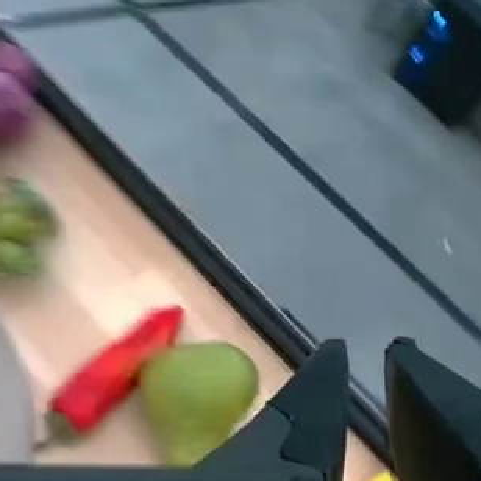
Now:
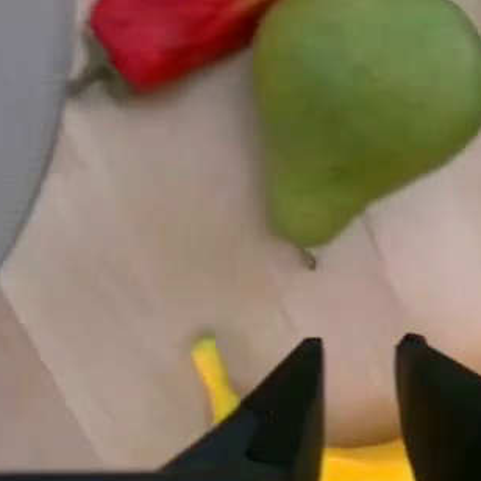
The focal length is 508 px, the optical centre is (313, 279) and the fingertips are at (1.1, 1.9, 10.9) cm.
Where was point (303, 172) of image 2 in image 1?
[183, 432]
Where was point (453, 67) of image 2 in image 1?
[234, 365]
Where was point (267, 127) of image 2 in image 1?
[159, 420]
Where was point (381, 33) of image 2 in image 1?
[199, 362]
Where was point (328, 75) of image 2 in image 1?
[181, 387]
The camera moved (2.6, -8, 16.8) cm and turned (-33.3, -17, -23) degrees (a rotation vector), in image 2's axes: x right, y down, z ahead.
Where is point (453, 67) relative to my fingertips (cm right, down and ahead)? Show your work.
In image 1: (234, 365)
Lens distortion: small, but the point shifts too little to triangulate reliably
Depth ≈ 15.6 cm
Right of the camera = (x - centre x) × depth / focal length = (453 - 313) × 15.6 / 508 = 4.3 cm
Down from the camera = (y - centre y) × depth / focal length = (67 - 279) × 15.6 / 508 = -6.5 cm
From the fingertips = (right, down, depth) - fingertips = (4.3, -6.5, 15.6) - (1.1, 1.9, 10.9) = (3.2, -8.4, 4.7) cm
Between the fingers? no
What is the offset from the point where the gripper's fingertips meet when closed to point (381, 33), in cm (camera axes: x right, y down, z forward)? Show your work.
In image 1: (199, 362)
Lens distortion: small
Corrected for the turn = (199, 362) rotated by (33.3, 17, 23) degrees = (387, 36)
Parallax in x = 387 - 381 = 6 px, too small to triangulate
Depth ≈ 15.3 cm
Right of the camera = (x - centre x) × depth / focal length = (381 - 313) × 15.3 / 508 = 2.0 cm
Down from the camera = (y - centre y) × depth / focal length = (33 - 279) × 15.3 / 508 = -7.4 cm
From the fingertips = (right, down, depth) - fingertips = (2.0, -7.4, 15.3) - (1.1, 1.9, 10.9) = (0.9, -9.3, 4.4) cm
Between the fingers? no
